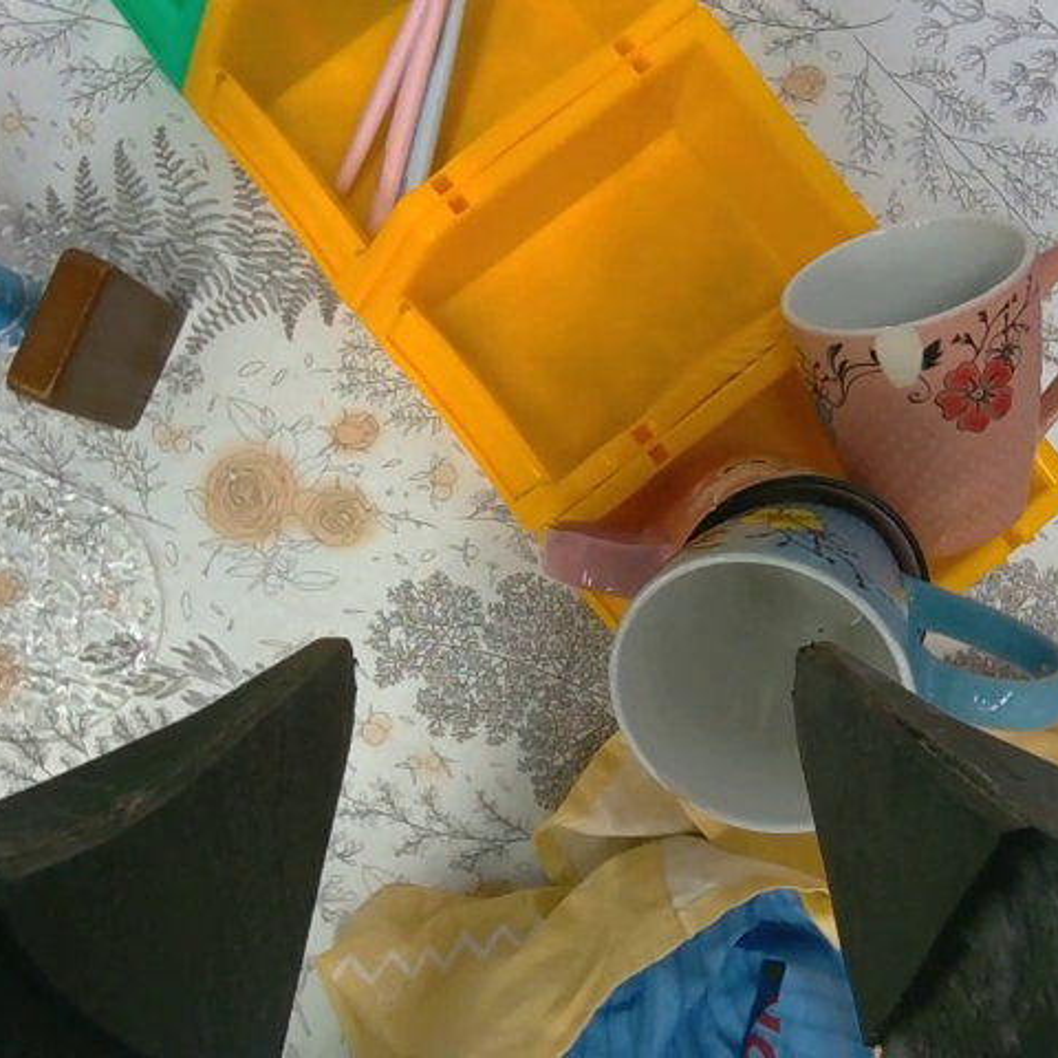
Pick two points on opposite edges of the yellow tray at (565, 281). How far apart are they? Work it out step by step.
Physical size ≈ 18.1 cm
Edges: (383, 346), (746, 61)
Size in pixels = sqrt((746 - 383)^2 + (346 - 61)^2) = 462 px
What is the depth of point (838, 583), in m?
0.234
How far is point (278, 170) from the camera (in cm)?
39.5
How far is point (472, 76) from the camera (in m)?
0.435
